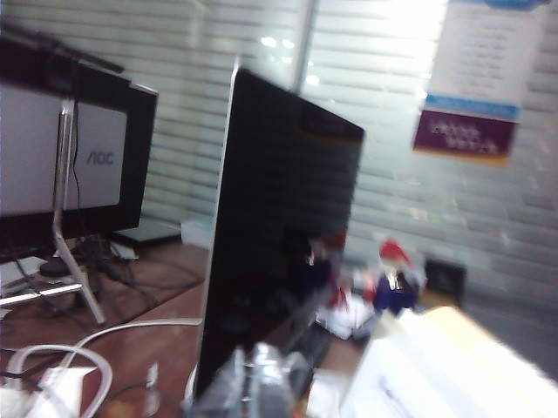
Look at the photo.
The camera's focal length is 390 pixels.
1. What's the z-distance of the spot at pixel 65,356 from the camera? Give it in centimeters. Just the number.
73.0
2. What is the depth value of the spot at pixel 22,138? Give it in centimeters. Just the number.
72.6
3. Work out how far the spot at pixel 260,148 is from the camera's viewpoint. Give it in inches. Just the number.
19.0
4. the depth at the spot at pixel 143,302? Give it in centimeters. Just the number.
99.2
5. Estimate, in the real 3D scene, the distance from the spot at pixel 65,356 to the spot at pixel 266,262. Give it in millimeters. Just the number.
455
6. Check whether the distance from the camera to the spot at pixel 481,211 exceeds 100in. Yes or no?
No.
